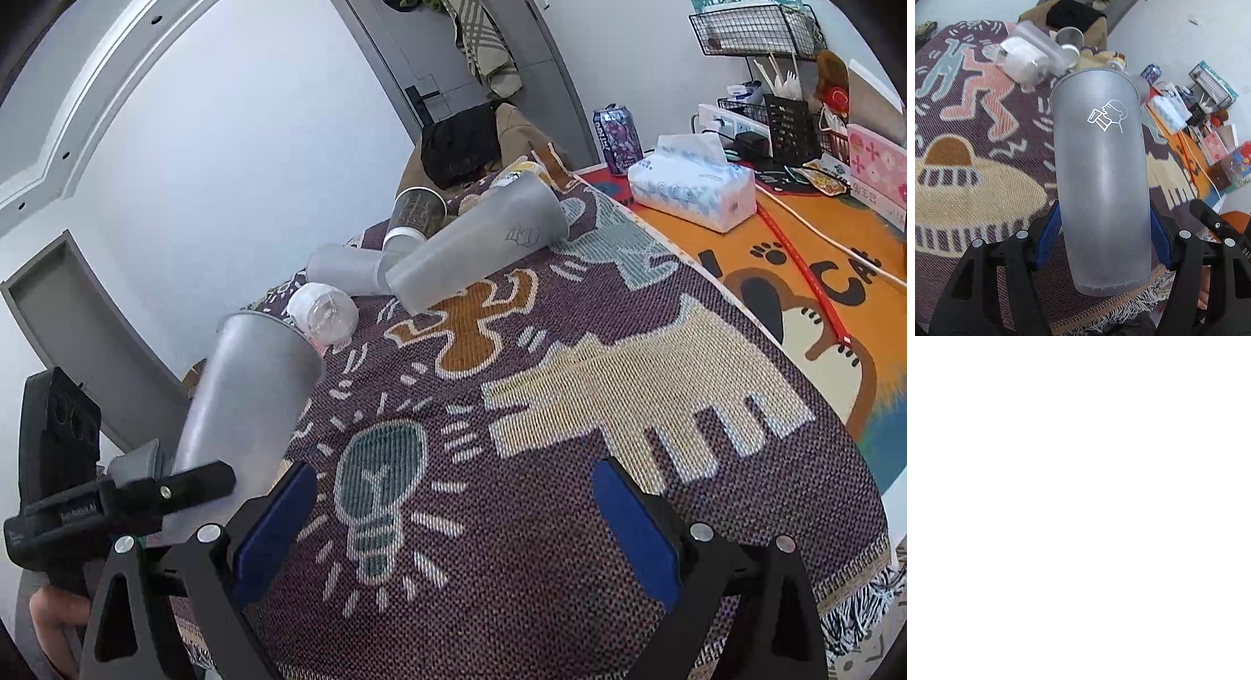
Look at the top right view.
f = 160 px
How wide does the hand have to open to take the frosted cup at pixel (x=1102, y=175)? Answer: My estimate is 5.9 cm.
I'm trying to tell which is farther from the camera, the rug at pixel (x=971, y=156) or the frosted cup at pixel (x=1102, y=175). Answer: Farther: the rug
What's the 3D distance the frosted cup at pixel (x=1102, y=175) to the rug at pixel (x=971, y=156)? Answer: The distance is about 15.8 cm.
